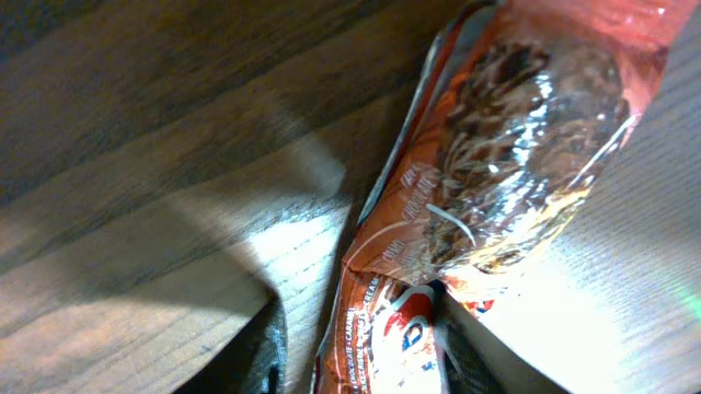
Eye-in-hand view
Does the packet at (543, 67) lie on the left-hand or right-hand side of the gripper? Right
